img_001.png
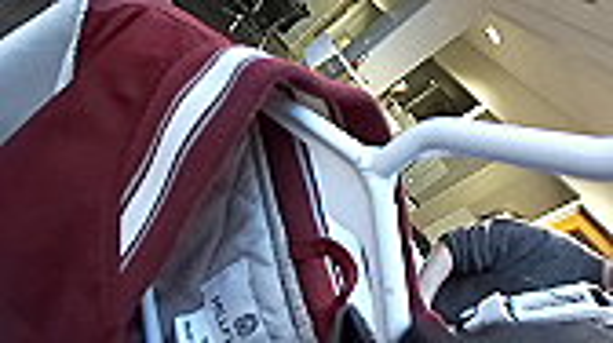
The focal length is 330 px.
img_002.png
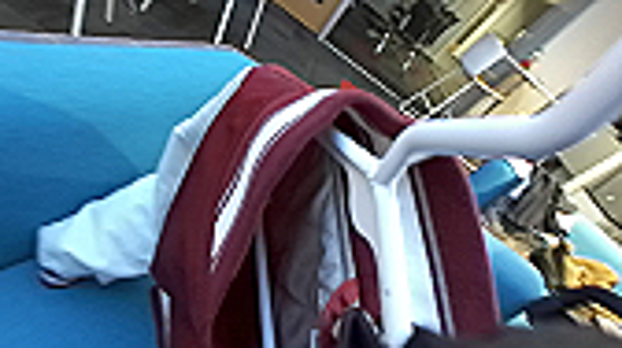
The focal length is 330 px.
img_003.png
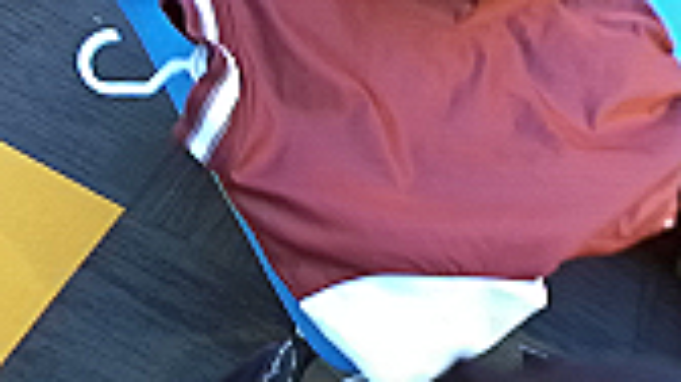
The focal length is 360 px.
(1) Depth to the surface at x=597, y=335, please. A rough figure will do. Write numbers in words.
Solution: ninety centimetres
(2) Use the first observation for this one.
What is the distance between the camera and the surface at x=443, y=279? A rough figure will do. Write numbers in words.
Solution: ninety-seven centimetres
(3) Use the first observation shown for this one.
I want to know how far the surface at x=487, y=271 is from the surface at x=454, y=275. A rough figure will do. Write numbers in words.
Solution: nine centimetres
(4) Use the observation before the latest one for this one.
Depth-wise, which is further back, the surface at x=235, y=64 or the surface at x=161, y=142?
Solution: the surface at x=235, y=64
